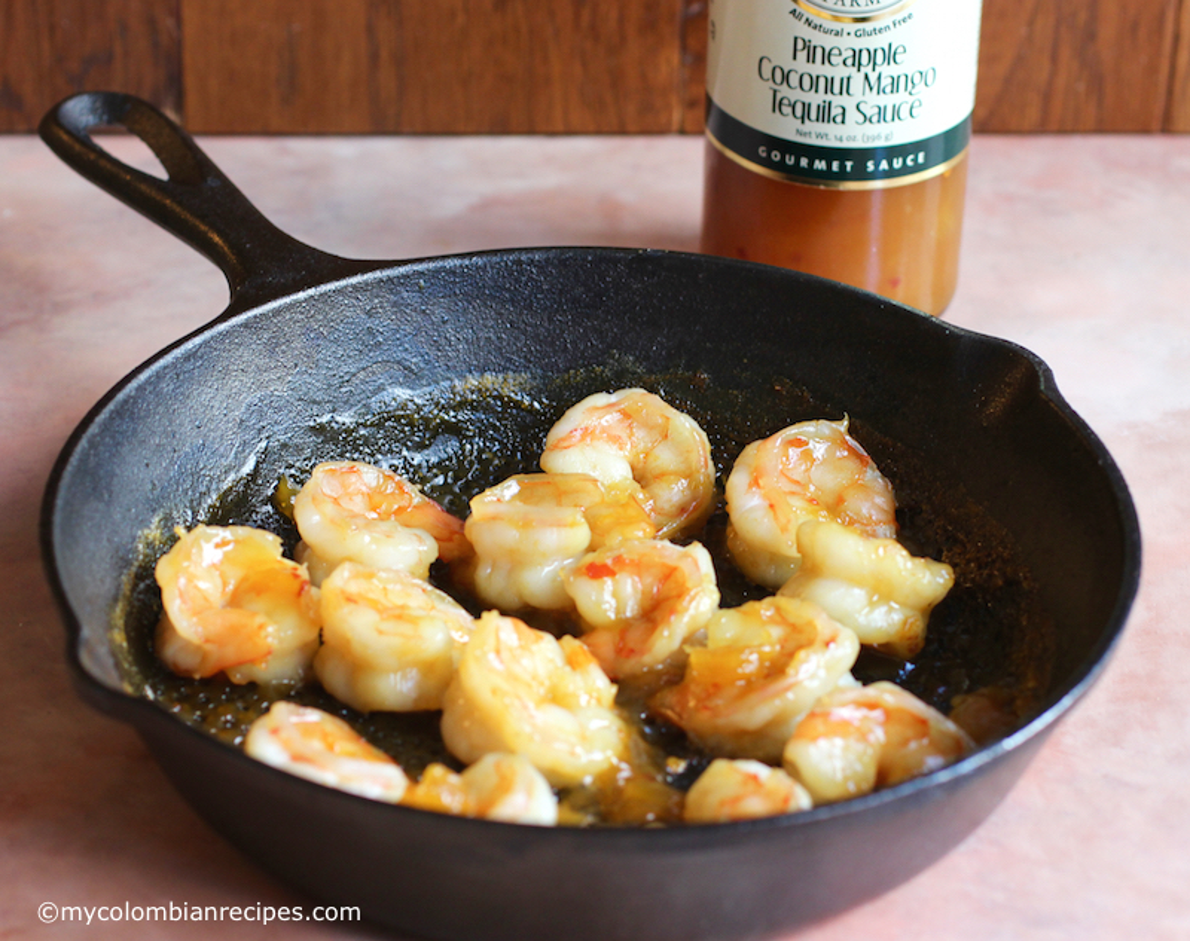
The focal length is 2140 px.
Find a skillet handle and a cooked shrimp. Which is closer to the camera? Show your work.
Skillet handle: pixel (188, 196), depth ≈ 48.2 cm
Cooked shrimp: pixel (757, 677), depth ≈ 39.3 cm
Compare the depths: 39.3 < 48.2
Answer: cooked shrimp
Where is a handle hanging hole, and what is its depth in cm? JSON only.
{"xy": [128, 149], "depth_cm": 63.6}
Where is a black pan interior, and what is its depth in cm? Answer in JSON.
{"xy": [560, 347], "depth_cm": 49.6}
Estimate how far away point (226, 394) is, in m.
0.47
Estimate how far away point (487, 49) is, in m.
0.64
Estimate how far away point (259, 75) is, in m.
0.64
